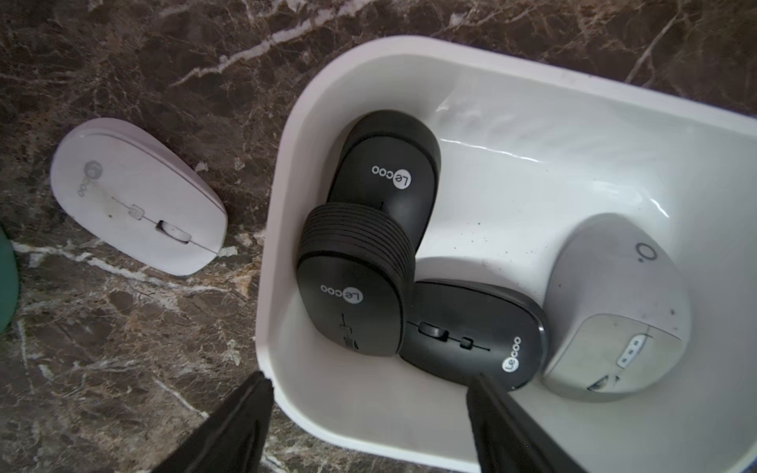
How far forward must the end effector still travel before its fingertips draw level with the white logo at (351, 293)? 3.3 cm.
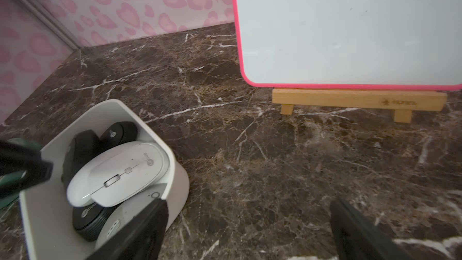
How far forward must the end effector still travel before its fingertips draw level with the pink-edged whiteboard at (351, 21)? 15.8 cm.
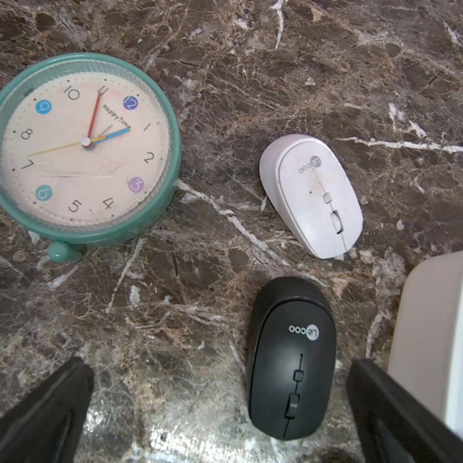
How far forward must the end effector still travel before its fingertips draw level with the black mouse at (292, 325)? 6.8 cm.
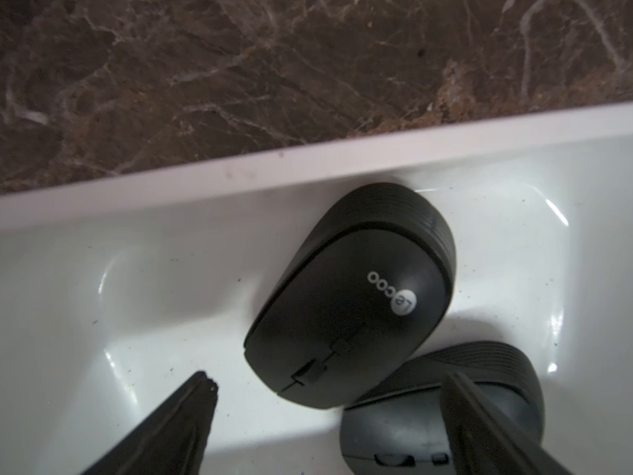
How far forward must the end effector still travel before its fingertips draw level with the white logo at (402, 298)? 0.8 cm.
